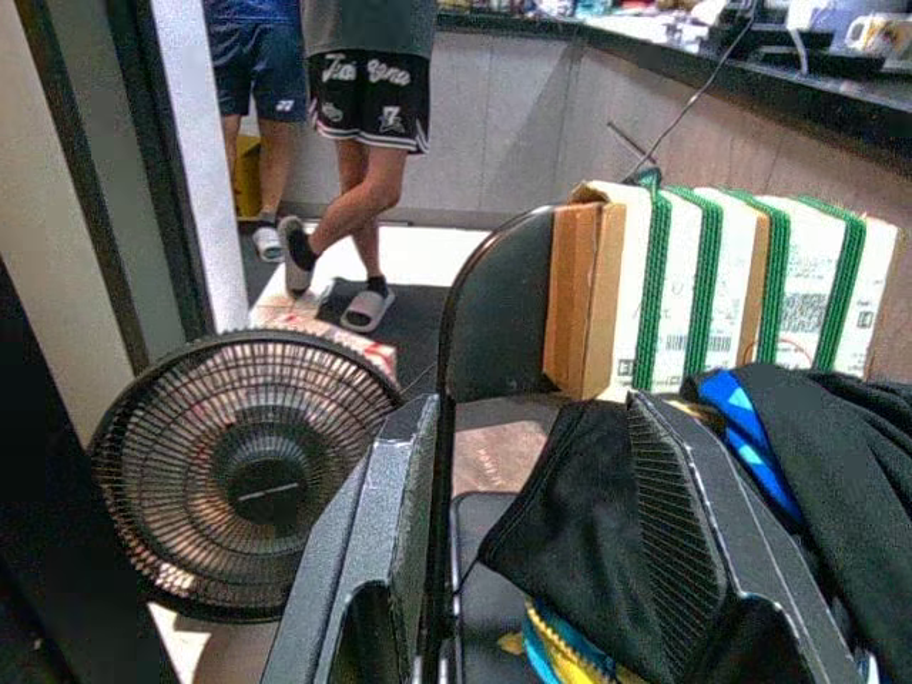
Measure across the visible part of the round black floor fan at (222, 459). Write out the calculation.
Real size: about 31.0 cm
Edges: (151, 586), (293, 334)
Size in the image = sqrt((293 - 151)^2 + (586 - 334)^2) = 289 px
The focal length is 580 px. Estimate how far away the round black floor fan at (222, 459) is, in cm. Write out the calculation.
Depth = focal length * real size / size in the image = 580 * 31.0 / 289 = 62.2 cm
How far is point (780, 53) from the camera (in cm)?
94.1
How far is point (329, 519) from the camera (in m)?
0.08
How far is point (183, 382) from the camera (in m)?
0.56
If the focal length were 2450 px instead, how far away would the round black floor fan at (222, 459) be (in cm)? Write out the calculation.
Depth = focal length * real size / size in the image = 2450 * 31.0 / 289 = 262.8 cm
